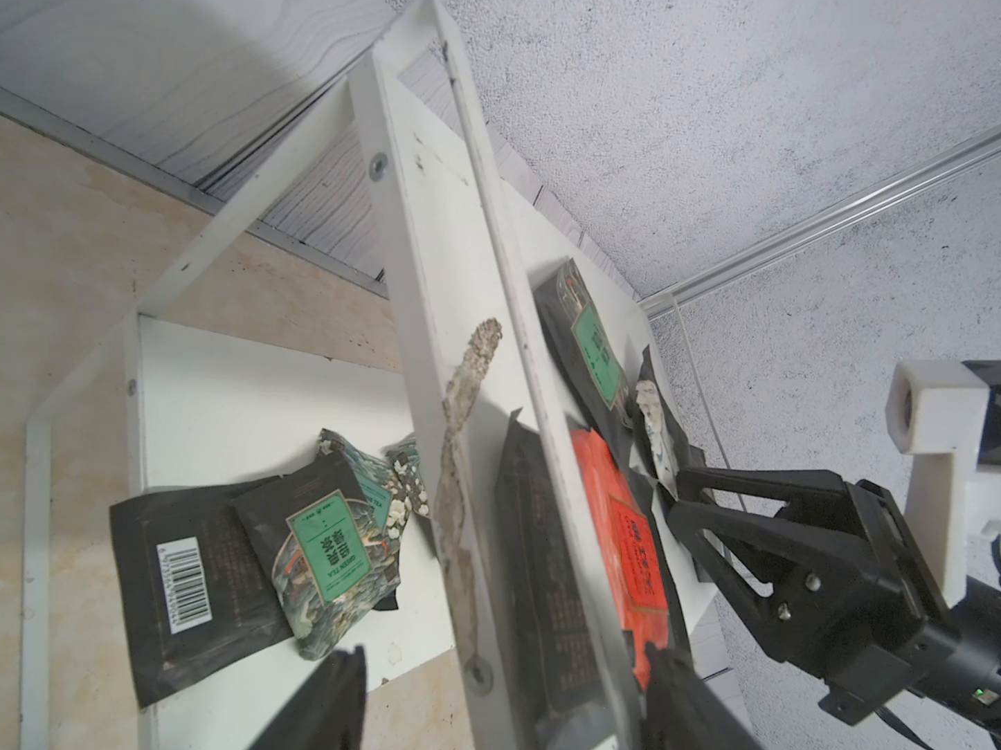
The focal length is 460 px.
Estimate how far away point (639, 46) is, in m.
0.442
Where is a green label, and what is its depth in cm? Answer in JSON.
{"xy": [325, 531], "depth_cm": 25.6}
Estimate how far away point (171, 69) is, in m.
0.353
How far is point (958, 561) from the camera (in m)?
0.179
